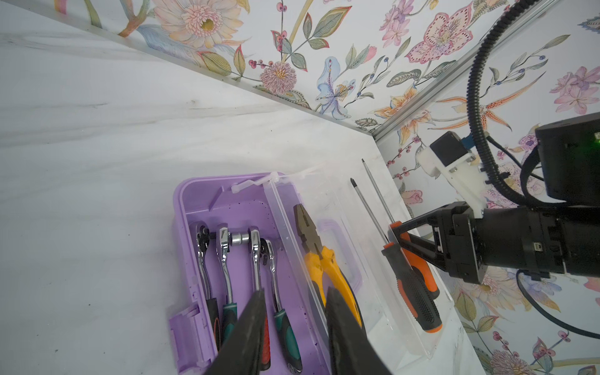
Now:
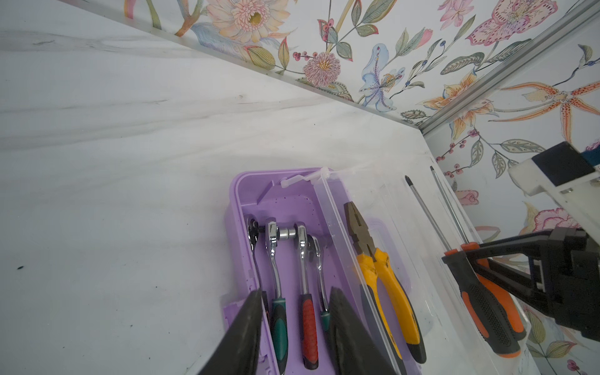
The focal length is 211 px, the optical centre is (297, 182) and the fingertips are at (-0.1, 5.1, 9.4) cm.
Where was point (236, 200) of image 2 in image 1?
[181, 207]
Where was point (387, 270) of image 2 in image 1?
[332, 266]
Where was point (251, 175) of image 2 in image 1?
[198, 181]
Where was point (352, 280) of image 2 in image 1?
[301, 278]
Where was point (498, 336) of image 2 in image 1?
[424, 315]
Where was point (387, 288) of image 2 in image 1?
[332, 282]
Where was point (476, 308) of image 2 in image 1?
[407, 293]
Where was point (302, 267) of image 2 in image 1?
[256, 271]
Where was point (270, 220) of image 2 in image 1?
[221, 226]
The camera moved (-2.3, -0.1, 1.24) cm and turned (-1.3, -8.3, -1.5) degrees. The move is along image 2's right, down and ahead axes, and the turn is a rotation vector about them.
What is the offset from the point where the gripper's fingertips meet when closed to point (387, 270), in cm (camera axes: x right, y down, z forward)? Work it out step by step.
Match in image 1: (332, 266)
Lens distortion: small
With the camera's turn undone = (332, 266) rotated by (1.3, 8.3, 1.5) degrees = (362, 265)
Parallax in x = 362 − 387 = -25 px
Pixels from centre = 362 − 297 = 65 px
Depth = (focal length × move right − pixels from centre × move ahead) ÷ parallax = (211 × (-2.3) − 65 × 1.24) ÷ (-25) = (-485.3 − 80.6) ÷ (-25) = -565.9 ÷ (-25) = 22.6 cm
Right of the camera ≈ 9.7 cm
Down from the camera ≈ 8.9 cm
Offset = (right, down, depth) − fingertips = (9.7, 8.9, 22.6) − (-0.1, 5.1, 9.4) = (9.8, 3.8, 13.2) cm
Between the fingers? no
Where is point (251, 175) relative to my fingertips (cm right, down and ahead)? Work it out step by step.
Match in image 1: (198, 181)
Lens distortion: small
With the camera's turn undone = (198, 181) rotated by (1.3, 8.3, 1.5) degrees = (233, 174)
Parallax in x = 233 − 251 = -18 px
Pixels from centre = 233 − 297 = -64 px
Depth = (focal length × move right − pixels from centre × move ahead) ÷ parallax = (211 × (-2.3) − (-64) × 1.24) ÷ (-18) = (-485.3 − (-79.36)) ÷ (-18) = -405.94 ÷ (-18) = 22.6 cm
Right of the camera = (x − centre x) × depth ÷ focal length = (251 − 297) × 22.6 ÷ 211 = -4.9 cm
Down from the camera = (y − centre y) × depth ÷ focal length = (175 − 182) × 22.6 ÷ 211 = -0.7 cm
Offset = (right, down, depth) − fingertips = (-4.9, -0.7, 22.6) − (-0.1, 5.1, 9.4) = (-4.8, -5.8, 13.2) cm
Between the fingers? no
